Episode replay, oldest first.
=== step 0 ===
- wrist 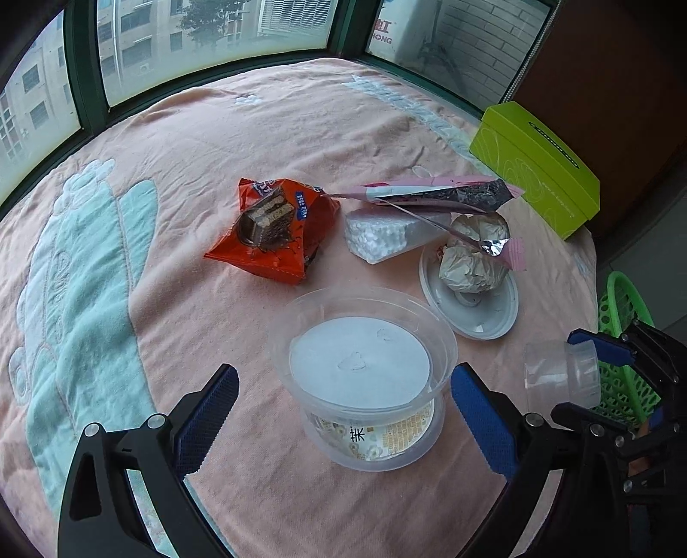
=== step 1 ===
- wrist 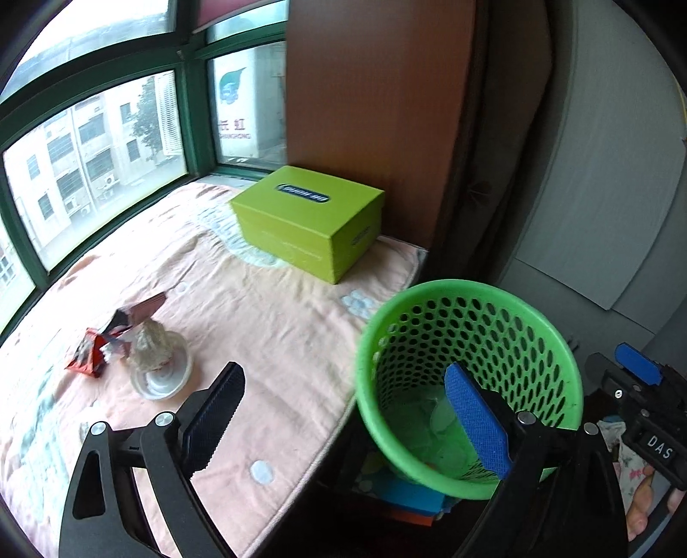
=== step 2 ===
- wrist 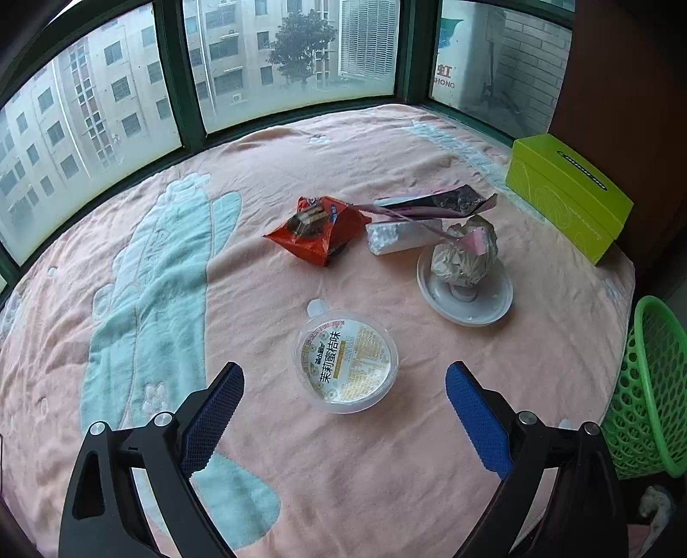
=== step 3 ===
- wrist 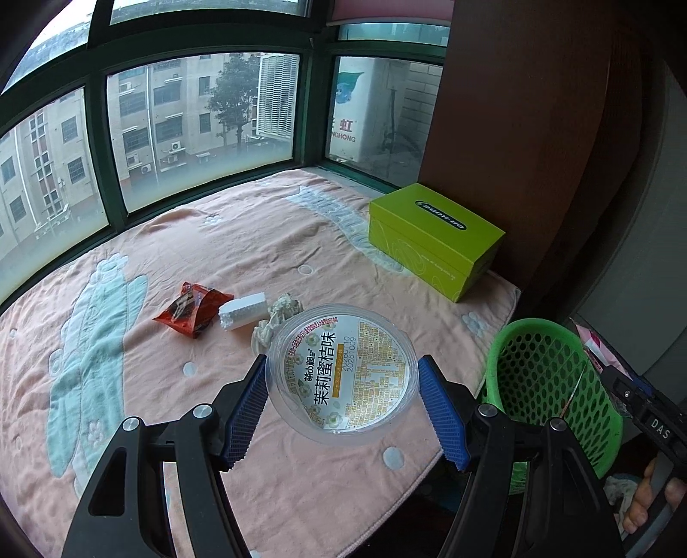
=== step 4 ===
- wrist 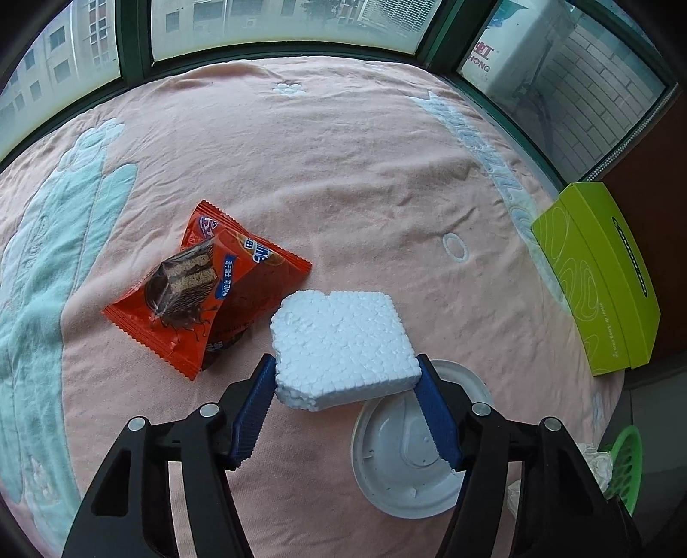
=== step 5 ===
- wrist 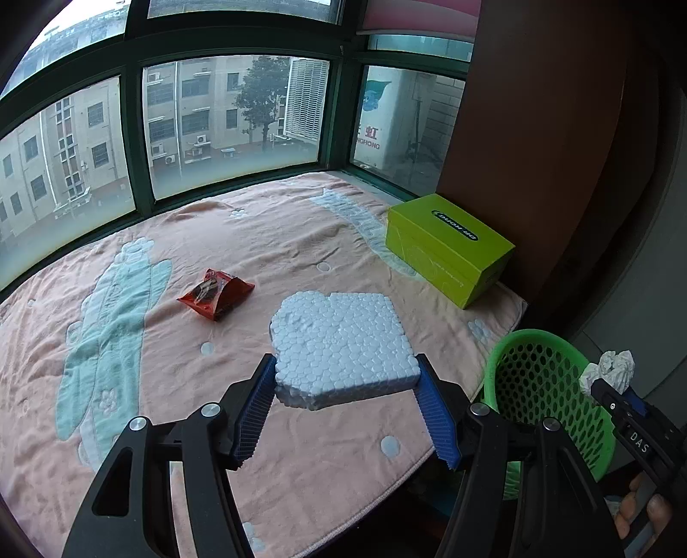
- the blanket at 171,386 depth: 259 millimetres.
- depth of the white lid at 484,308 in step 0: 194 millimetres.
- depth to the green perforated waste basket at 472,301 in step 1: 336 millimetres.
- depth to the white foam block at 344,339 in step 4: 117 millimetres.
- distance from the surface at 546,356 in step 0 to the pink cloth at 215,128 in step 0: 434 millimetres.
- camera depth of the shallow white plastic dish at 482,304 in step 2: 218 millimetres.
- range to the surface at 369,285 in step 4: 170 millimetres.
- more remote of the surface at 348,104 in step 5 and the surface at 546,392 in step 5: The surface at 348,104 in step 5.
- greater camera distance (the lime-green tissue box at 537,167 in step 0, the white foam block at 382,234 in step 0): The lime-green tissue box.
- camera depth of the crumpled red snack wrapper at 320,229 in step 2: 244 millimetres.
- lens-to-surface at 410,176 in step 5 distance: 1101 millimetres.
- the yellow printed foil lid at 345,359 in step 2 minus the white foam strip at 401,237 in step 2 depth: -48 millimetres.
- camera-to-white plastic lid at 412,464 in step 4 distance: 127 millimetres.
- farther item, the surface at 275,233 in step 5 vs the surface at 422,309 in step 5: The surface at 275,233 in step 5.
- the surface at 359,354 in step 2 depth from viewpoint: 165 millimetres.
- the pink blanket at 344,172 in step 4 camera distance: 205 millimetres.
